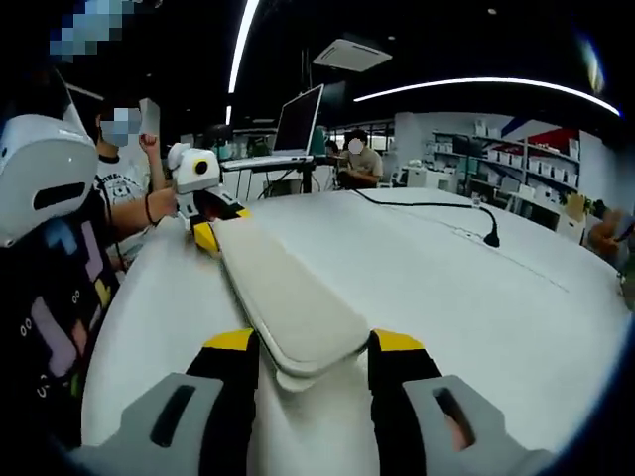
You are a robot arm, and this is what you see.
Estimate the real-world distance between the spot at pixel (485, 197) and the spot at pixel (369, 348). Report lengths in mm.
Just about 4883 mm.
Is it the case that the spot at pixel (187, 178) is closer to the camera than the spot at pixel (377, 137)?
Yes.
camera to the spot at pixel (266, 365) distance pls
Report lengths in mm.
I'd say 122 mm.
Looking at this photo, what's the depth of the spot at pixel (391, 146)? Report lengths in mm.
About 5236 mm.
Find the depth of the spot at pixel (369, 348). Report lengths in mm.
96 mm, roughly.
